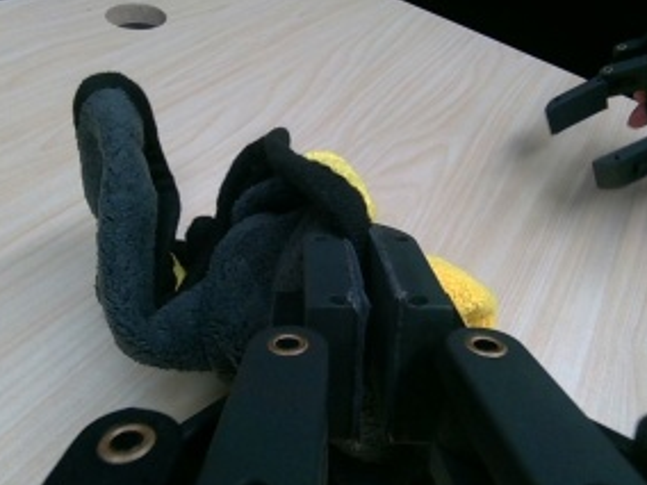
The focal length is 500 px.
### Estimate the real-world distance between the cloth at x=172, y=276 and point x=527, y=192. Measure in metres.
I get 0.265 metres.

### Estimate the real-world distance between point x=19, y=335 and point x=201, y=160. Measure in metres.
I get 0.144 metres.

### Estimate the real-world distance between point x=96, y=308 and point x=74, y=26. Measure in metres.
I get 0.278 metres.

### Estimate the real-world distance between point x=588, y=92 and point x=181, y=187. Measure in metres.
I get 0.268 metres.

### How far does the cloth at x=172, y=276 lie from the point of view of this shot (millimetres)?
Close to 169 millimetres.

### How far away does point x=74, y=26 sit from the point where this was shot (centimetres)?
The depth is 38.8 centimetres.

